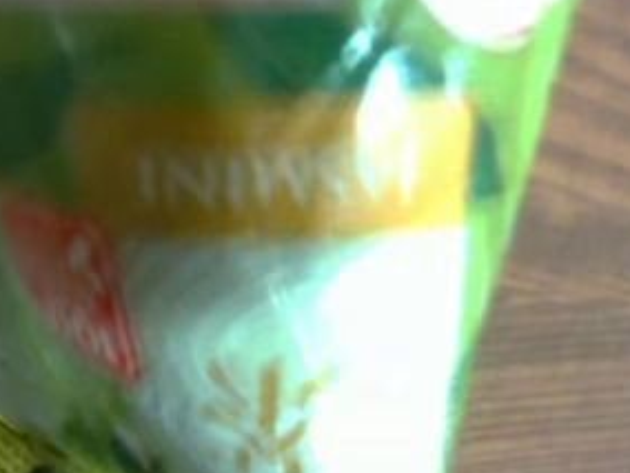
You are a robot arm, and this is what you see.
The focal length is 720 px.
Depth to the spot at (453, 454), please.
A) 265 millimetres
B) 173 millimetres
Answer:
B
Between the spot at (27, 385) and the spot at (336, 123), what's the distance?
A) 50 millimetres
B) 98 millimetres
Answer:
A
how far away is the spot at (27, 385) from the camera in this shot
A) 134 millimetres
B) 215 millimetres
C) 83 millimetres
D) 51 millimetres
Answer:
C
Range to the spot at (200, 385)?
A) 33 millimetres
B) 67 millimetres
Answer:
B
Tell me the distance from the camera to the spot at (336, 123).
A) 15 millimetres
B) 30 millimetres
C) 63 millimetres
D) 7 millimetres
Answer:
C
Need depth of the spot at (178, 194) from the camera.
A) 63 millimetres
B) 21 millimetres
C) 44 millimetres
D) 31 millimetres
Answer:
A
